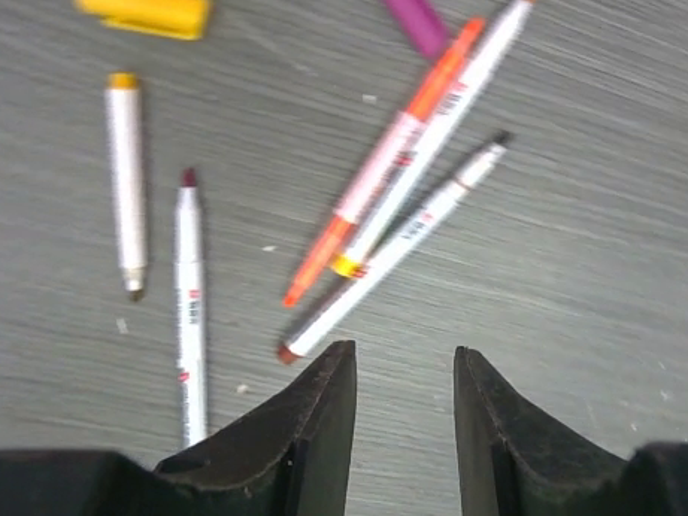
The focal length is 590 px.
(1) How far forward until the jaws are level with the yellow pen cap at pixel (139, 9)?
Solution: Around 118 millimetres forward.
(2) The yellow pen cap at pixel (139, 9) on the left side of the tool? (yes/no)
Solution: Yes
